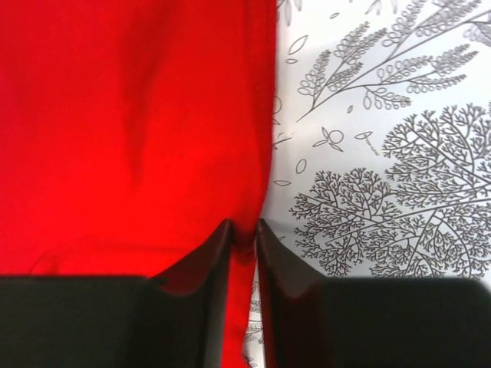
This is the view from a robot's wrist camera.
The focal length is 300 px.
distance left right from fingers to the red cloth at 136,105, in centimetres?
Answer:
5.3 centimetres left.
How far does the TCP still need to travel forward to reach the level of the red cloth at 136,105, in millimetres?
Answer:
45 millimetres.
